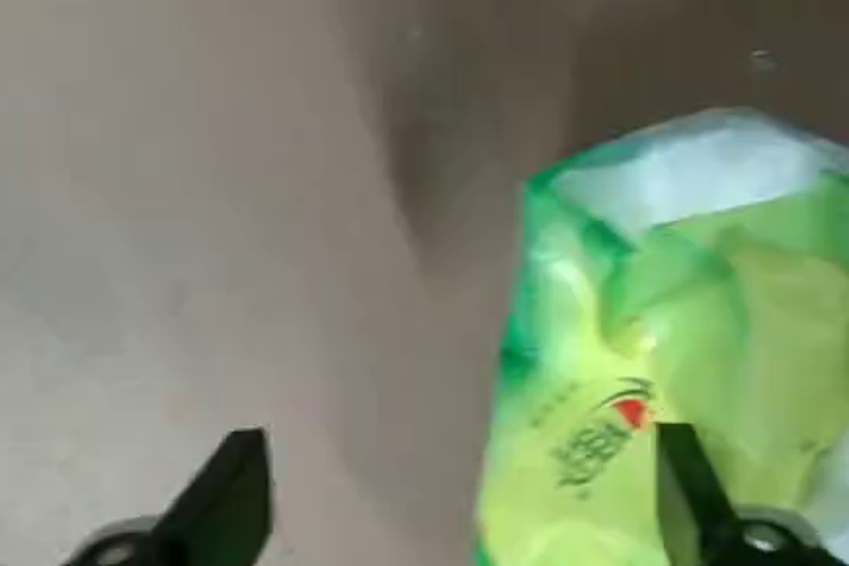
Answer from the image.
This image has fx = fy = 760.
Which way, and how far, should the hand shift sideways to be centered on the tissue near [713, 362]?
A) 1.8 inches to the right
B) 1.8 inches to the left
A
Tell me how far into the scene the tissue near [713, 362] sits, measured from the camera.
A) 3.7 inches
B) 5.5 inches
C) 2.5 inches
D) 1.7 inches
B
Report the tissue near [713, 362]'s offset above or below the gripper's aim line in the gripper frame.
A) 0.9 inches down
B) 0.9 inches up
B
